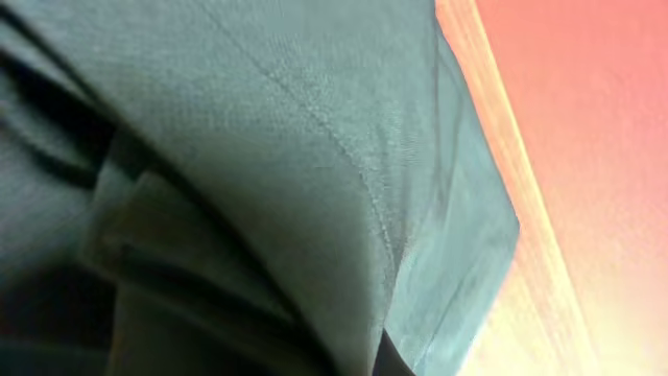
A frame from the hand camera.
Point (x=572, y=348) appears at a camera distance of 0.397 meters.
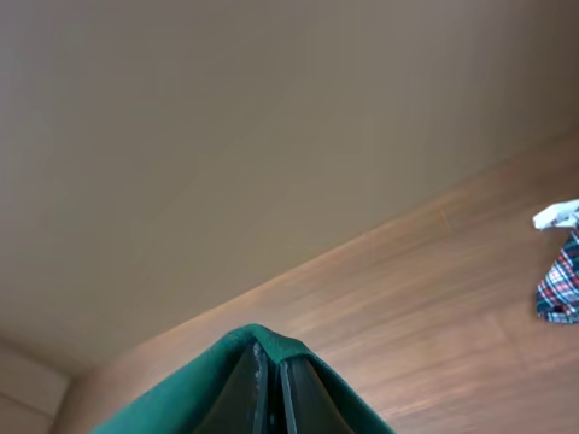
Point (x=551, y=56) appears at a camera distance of 0.625 meters.
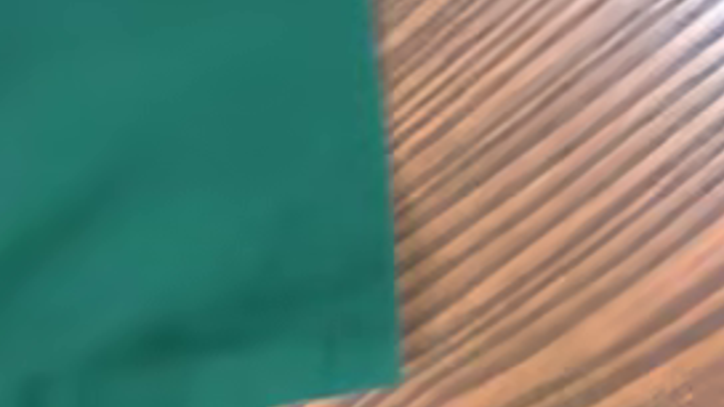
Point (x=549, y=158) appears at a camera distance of 0.238 meters.
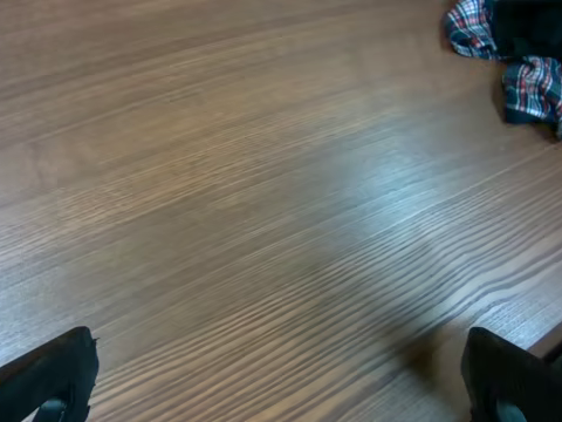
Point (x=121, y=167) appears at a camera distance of 0.368 meters.
